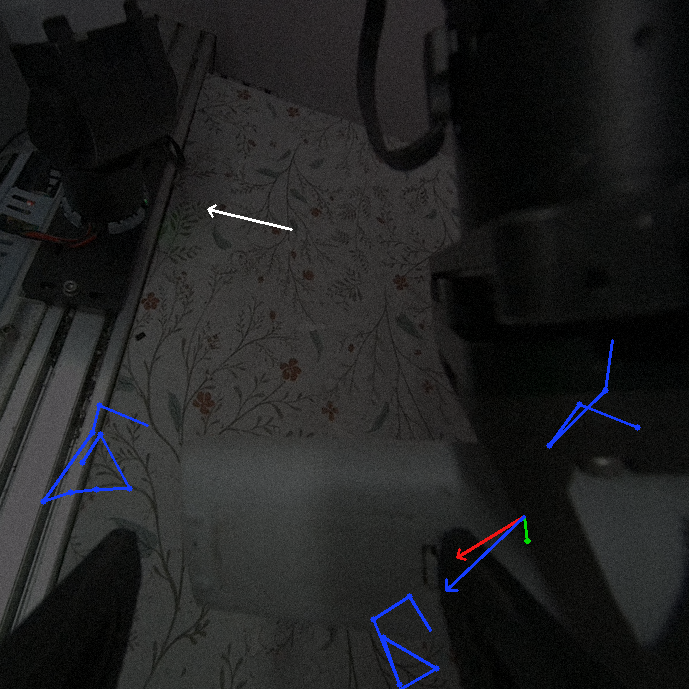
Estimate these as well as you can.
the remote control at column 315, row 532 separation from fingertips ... 1.1 centimeters
